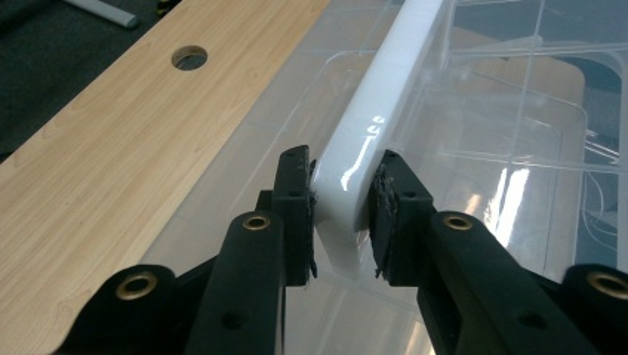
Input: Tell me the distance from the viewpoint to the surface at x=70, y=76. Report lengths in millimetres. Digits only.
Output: 1262
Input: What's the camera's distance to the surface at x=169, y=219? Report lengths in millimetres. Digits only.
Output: 336
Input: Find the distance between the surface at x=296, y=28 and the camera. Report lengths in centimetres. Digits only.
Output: 48
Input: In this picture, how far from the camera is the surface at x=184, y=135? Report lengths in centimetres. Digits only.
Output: 38
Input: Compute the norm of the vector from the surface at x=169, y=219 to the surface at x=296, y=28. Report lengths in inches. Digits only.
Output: 13
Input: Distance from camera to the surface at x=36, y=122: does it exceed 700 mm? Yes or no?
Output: Yes.
